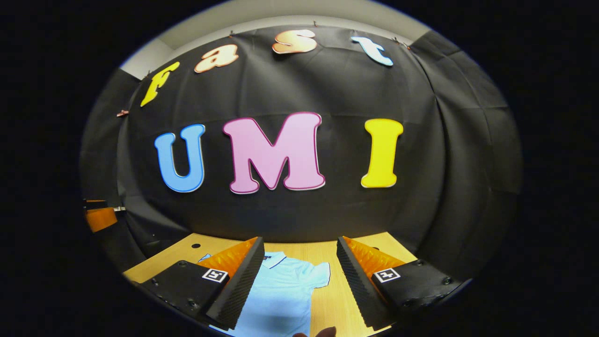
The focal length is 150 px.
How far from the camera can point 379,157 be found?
1.745 ft

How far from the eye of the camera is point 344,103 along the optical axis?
0.495 metres

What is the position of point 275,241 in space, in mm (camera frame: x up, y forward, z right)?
(-368, 628, -114)

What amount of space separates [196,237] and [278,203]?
58.3 cm

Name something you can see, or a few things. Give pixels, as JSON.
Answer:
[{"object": "shirt", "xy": [281, 295]}]

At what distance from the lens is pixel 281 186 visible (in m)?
0.538

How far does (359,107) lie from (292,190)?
1.448 ft

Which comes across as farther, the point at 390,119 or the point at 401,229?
the point at 401,229

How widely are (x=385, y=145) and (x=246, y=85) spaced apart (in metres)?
0.616

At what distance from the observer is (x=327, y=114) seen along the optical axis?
0.502m

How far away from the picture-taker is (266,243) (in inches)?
24.81

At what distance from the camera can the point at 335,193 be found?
21.98 inches

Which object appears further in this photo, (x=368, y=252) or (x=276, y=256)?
(x=276, y=256)

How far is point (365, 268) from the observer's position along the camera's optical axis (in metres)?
0.072

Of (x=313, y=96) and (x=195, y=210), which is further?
(x=195, y=210)

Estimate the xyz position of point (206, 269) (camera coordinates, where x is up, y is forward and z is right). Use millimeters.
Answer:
(-67, 58, -57)

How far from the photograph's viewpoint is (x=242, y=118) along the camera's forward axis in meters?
0.486

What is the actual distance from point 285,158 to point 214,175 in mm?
288
